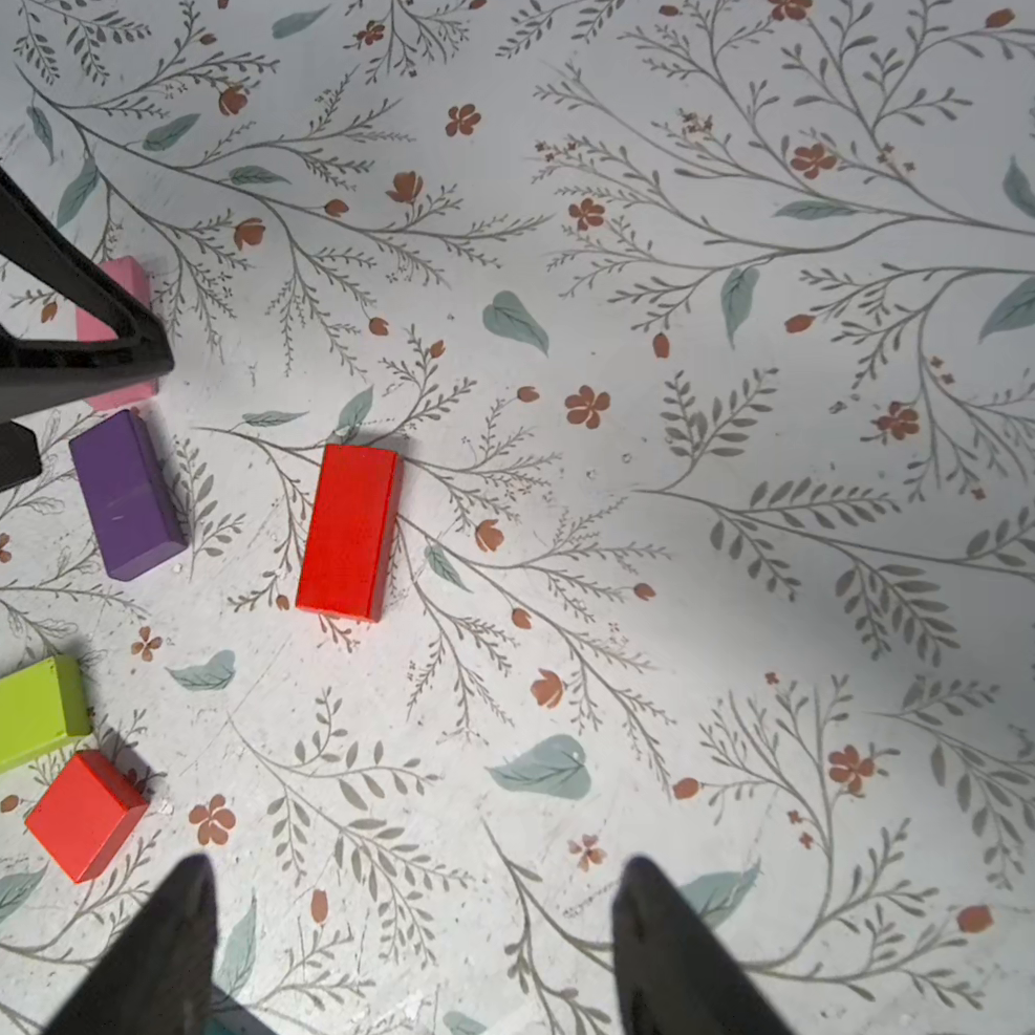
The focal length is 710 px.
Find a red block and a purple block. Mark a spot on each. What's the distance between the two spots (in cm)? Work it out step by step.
Red block: at (350, 530), depth: about 26.2 cm
Purple block: at (120, 477), depth: about 28.5 cm
Gap across the image: about 9.7 cm
Depth gap = 28.5 - 26.2 = 2.3 cm
Total distance = sqrt(gap across the image^2 + depth gap^2) = sqrt(9.7^2 + 2.3^2) = 10.0 cm
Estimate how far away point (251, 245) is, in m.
0.326
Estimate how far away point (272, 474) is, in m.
0.291
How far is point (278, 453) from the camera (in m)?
0.294
